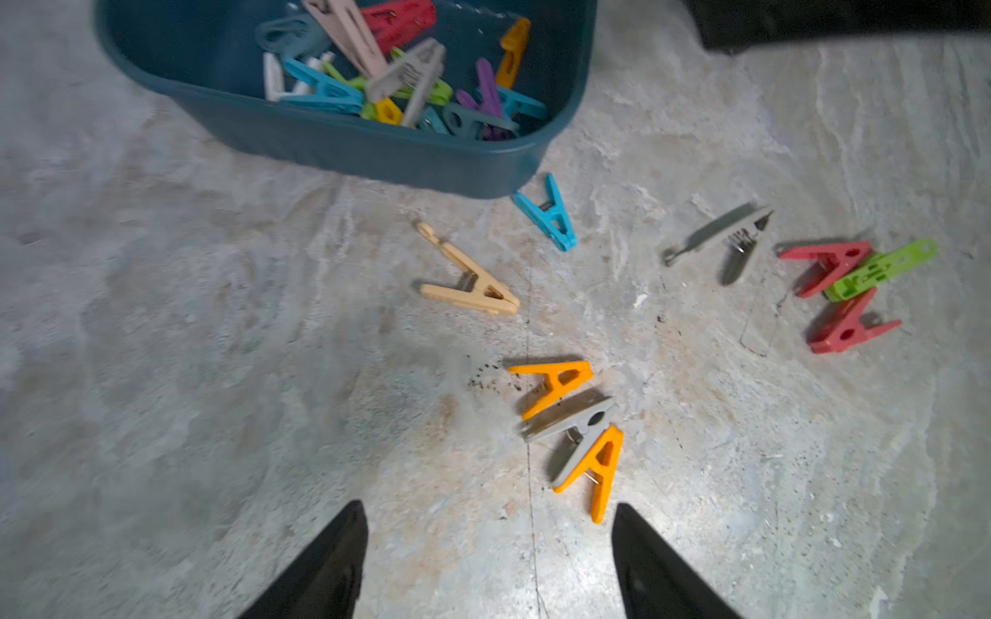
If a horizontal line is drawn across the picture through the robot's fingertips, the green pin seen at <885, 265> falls above it.
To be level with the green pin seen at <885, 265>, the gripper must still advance 14.0 cm.
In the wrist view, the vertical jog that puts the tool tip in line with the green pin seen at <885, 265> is 1.7 cm up.
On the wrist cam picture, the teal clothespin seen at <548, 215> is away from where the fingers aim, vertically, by 4.1 cm up.
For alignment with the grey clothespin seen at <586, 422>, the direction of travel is right.
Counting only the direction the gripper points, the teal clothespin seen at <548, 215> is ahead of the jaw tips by 15.8 cm.
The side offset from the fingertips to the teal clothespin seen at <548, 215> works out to 3.8 cm right.
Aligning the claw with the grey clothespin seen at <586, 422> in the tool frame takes 5.4 cm right and 4.9 cm down.
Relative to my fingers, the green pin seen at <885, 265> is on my right.
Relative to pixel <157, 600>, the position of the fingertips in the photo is higher.
